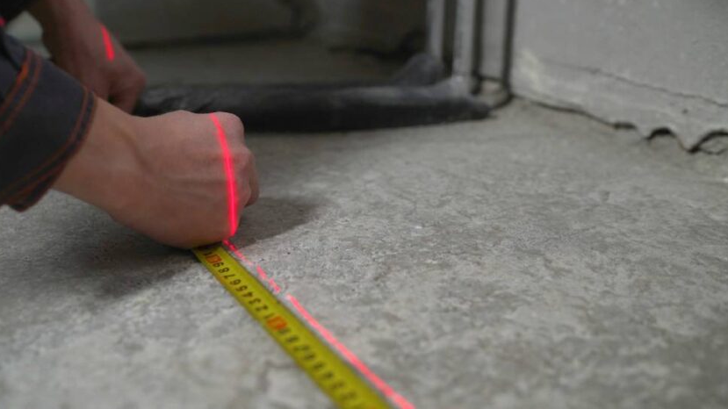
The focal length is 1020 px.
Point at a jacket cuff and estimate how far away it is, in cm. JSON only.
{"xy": [24, 142], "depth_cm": 62.5}
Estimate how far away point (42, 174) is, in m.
0.639
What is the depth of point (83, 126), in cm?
65.1
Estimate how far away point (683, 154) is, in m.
0.968
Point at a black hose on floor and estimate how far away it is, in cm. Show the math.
Pixel: (330, 104)
Edge pixels: (139, 106), (487, 106)
Size in pixels = 487 - 139 = 348 px
Physical size ≈ 36.6 cm
Depth = focal length * physical size / size in pixels = 1020 * 36.6 / 348 = 107.3 cm
